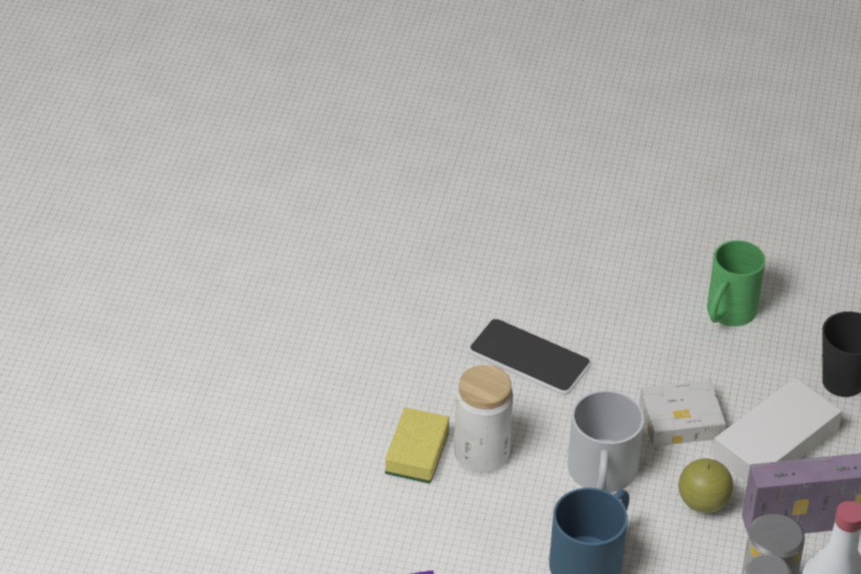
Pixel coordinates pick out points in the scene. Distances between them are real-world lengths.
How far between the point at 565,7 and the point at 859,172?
53.9cm

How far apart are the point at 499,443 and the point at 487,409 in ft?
0.220

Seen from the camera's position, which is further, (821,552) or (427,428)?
(427,428)

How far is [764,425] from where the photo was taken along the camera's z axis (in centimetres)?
319.4

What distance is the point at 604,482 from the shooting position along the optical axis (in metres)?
3.089

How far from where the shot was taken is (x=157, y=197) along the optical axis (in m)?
3.520

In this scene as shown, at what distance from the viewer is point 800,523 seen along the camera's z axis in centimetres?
310.0

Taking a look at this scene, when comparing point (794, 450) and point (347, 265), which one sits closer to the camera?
point (794, 450)

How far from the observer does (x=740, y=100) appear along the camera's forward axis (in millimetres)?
3694

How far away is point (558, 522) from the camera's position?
3052 millimetres

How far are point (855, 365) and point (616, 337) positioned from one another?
0.319 m

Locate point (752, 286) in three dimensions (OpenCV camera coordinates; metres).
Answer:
(0.419, -0.001, 3.320)

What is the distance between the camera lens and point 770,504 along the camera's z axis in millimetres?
3066

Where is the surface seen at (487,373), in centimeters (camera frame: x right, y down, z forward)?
(7.0, 10.6, 311.7)

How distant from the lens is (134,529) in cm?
309.8

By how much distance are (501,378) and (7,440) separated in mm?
628

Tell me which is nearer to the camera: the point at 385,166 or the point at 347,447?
the point at 347,447
